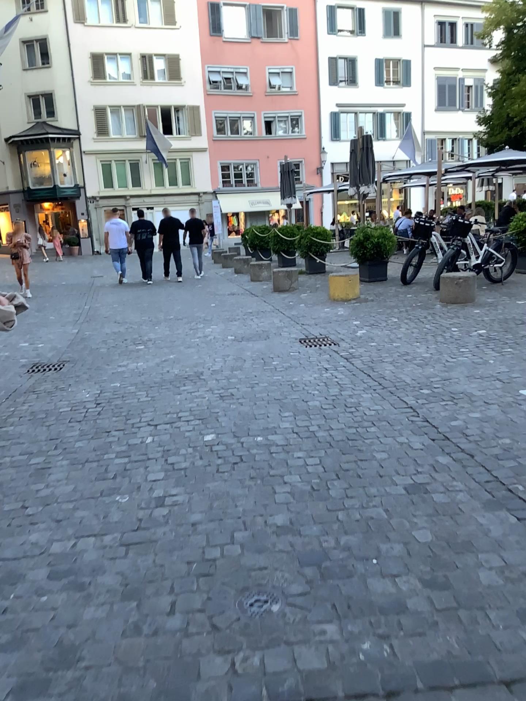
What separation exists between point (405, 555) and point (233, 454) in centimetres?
134

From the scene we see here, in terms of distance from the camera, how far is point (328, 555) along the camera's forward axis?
221 centimetres

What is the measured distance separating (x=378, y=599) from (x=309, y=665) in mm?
377

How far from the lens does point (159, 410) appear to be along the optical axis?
4.23 m

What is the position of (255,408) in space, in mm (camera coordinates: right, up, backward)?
(-50, -465, -4156)

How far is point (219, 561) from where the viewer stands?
2.22 meters

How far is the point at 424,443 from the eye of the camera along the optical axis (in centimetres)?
332

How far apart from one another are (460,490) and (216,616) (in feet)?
4.45

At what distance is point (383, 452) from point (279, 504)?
835 millimetres

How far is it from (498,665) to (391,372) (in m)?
3.34

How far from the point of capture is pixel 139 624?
1.89m

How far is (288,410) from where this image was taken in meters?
4.05

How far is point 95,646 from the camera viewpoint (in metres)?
1.80

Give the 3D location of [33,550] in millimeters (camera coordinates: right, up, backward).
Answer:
(-951, -863, -2422)

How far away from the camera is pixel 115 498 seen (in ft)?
9.31

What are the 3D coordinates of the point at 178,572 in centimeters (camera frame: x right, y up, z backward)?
(-31, -85, -217)

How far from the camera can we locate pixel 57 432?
3.92m

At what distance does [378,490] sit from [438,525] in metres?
0.40
